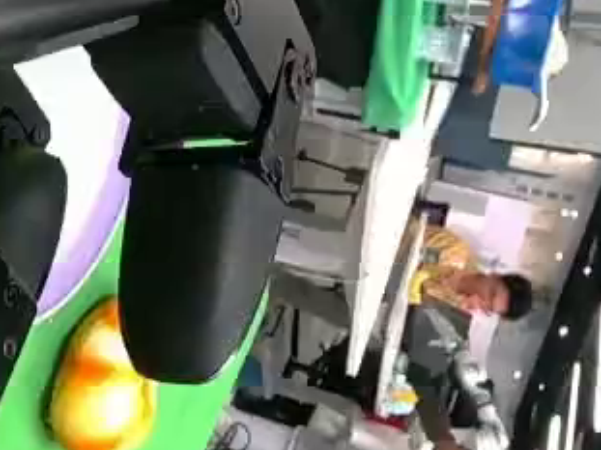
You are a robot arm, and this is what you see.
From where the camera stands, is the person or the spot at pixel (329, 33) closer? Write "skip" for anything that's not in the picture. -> When the person and the spot at pixel (329, 33) are compared by distance to the camera, the closer is the spot at pixel (329, 33).
